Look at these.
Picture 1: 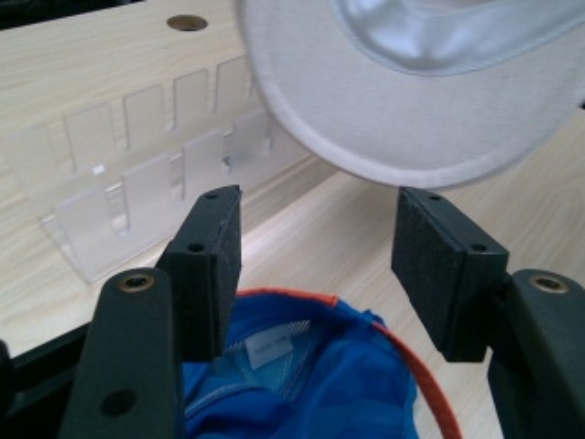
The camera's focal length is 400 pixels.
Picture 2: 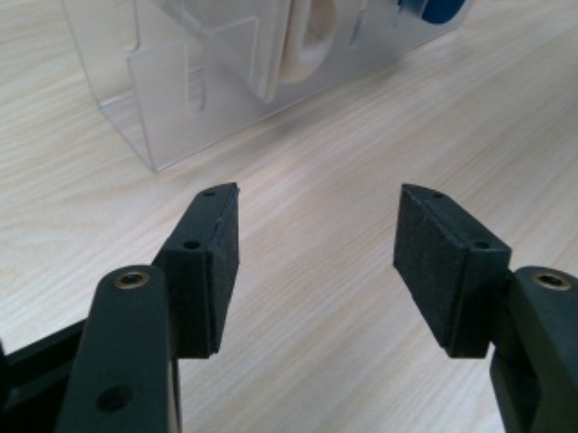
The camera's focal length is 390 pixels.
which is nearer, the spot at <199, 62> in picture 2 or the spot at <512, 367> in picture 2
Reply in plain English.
Comparing the spot at <199, 62> in picture 2 and the spot at <512, 367> in picture 2, the smaller distance from the camera belongs to the spot at <512, 367> in picture 2.

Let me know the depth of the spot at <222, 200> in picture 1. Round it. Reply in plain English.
Along the camera's viewing axis, the spot at <222, 200> in picture 1 is 10cm out.

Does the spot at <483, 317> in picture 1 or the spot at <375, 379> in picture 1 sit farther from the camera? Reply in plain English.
For the spot at <483, 317> in picture 1 versus the spot at <375, 379> in picture 1, the deeper object is the spot at <375, 379> in picture 1.

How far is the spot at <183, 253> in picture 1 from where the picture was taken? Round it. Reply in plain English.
The estimated depth of the spot at <183, 253> in picture 1 from the camera is 8cm.

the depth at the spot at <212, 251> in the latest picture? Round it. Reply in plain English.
Seen from the camera, the spot at <212, 251> in the latest picture lies at a depth of 8cm.

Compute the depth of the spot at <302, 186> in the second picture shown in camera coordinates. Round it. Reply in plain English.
The spot at <302, 186> in the second picture shown is at a depth of 21cm.

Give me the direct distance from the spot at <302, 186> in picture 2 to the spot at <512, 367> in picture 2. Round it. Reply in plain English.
The spot at <302, 186> in picture 2 and the spot at <512, 367> in picture 2 sit about 15cm from each other.

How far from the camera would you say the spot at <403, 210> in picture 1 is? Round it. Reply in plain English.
The camera sees the spot at <403, 210> in picture 1 at a depth of 11cm.

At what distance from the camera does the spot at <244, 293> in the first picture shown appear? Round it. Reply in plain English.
The range from the camera to the spot at <244, 293> in the first picture shown is 19cm.

